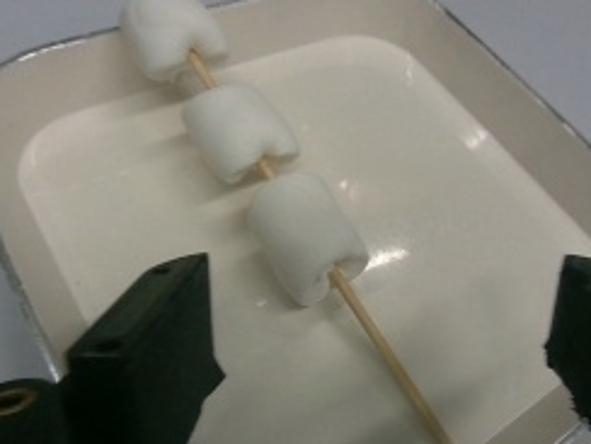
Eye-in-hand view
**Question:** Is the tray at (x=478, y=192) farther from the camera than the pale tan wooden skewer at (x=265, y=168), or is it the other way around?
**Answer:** the tray

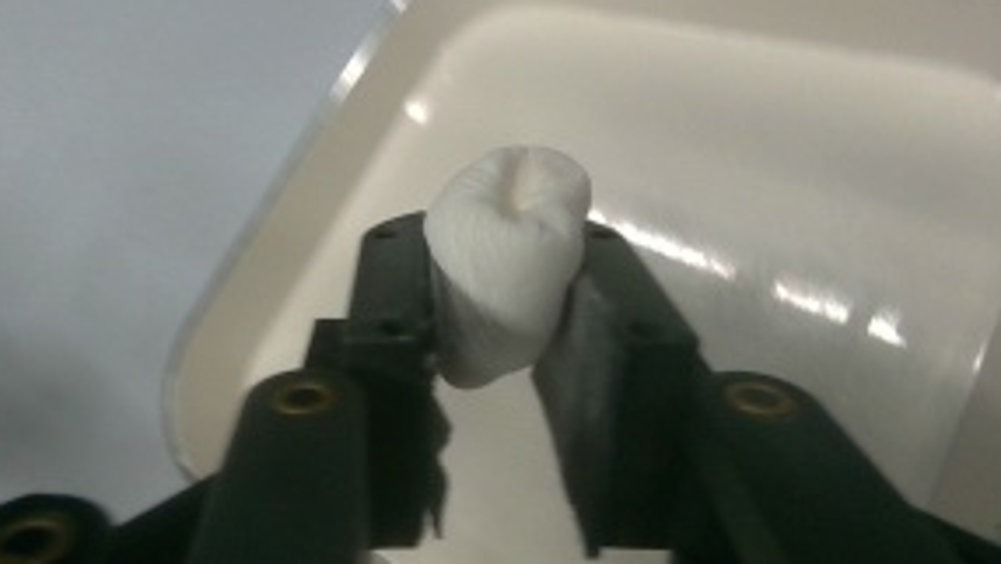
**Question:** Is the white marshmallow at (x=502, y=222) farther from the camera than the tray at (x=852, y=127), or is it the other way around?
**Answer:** the tray

